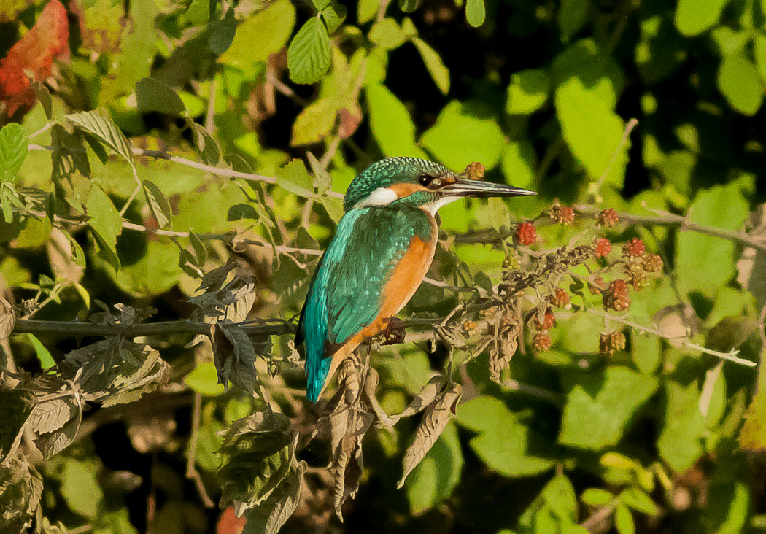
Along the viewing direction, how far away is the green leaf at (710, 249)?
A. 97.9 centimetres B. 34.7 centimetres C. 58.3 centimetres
B
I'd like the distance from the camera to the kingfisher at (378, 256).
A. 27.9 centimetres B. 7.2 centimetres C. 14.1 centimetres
A
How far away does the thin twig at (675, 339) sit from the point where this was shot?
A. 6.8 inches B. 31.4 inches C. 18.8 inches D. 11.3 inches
D
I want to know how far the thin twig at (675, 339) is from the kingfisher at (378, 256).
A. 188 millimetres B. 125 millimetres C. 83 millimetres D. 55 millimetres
C
